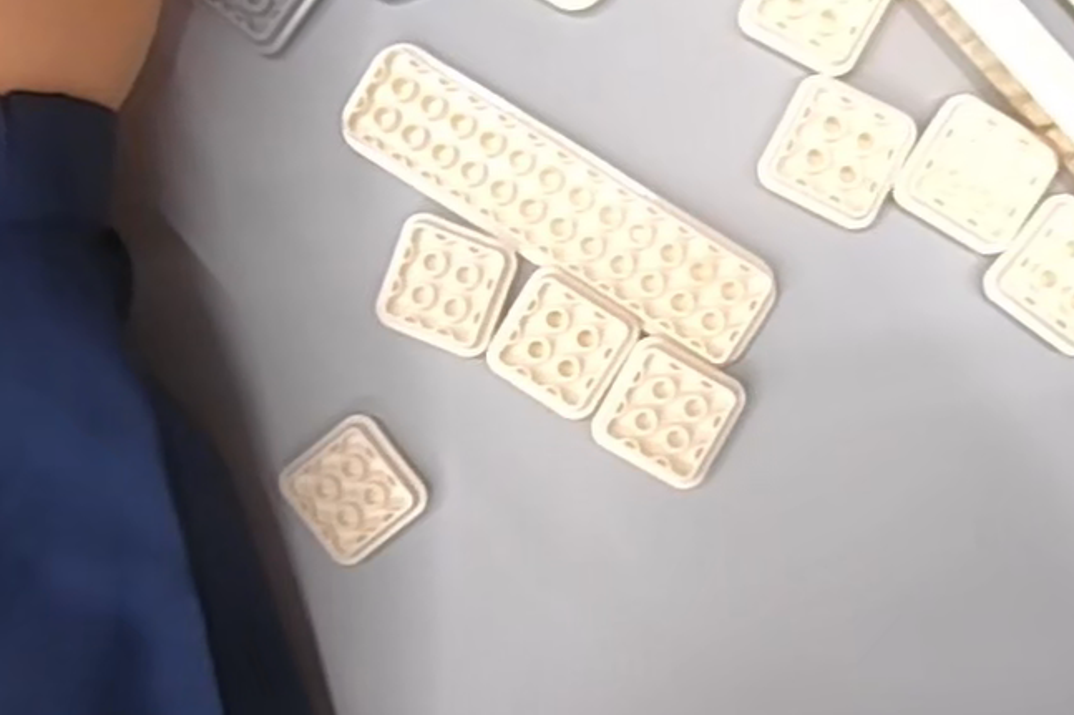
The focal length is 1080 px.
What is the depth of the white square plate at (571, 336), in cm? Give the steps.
Edge pixels: (506, 313), (614, 376)
True span ≈ 2.8 cm
Span in pixels = √((614 − 506)² + (376 − 313)²) = 125 px
Distance = focal length × true span ÷ span in pixels = 1080 × 2.8 ÷ 125 = 24.2 cm
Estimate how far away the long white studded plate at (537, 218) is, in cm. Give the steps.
Edge pixels: (358, 82), (758, 329)
True span ≈ 10.8 cm
Span in pixels = √((758 − 358)² + (329 − 82)²) = 470 px
Distance = focal length × true span ÷ span in pixels = 1080 × 10.8 ÷ 470 = 24.8 cm
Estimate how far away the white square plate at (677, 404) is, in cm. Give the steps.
Edge pixels: (613, 379), (725, 442)
True span ≈ 2.9 cm
Span in pixels = √((725 − 613)² + (442 − 379)²) = 129 px
Distance = focal length × true span ÷ span in pixels = 1080 × 2.9 ÷ 129 = 24.3 cm
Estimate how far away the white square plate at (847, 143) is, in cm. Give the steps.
Edge pixels: (867, 94), (809, 212)
True span ≈ 2.9 cm
Span in pixels = √((867 − 809)² + (212 − 94)²) = 131 px
Distance = focal length × true span ÷ span in pixels = 1080 × 2.9 ÷ 131 = 23.9 cm
